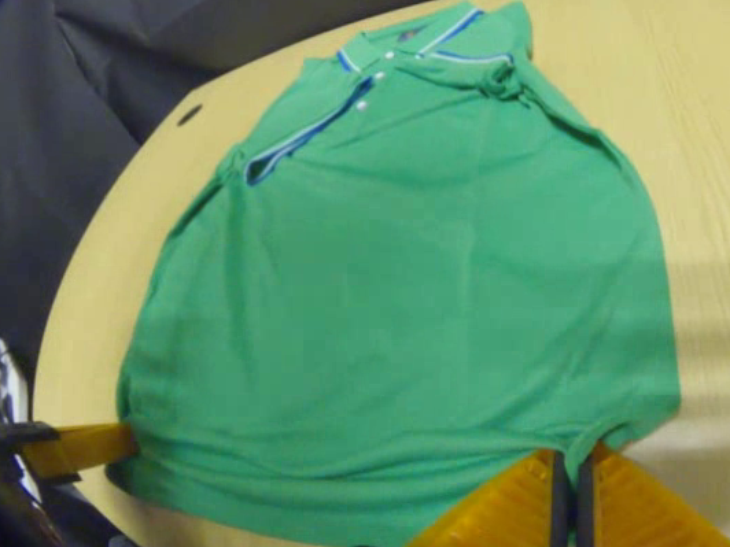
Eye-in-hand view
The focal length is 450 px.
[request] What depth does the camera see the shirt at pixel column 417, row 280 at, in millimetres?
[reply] 241 mm
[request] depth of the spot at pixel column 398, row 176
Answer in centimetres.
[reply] 29.9 cm
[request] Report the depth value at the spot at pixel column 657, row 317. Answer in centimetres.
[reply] 16.2 cm
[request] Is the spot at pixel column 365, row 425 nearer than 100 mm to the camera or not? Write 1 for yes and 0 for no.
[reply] 0
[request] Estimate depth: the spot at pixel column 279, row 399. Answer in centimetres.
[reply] 24.4 cm
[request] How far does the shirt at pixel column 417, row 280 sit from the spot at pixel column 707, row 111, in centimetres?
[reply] 23.0 cm
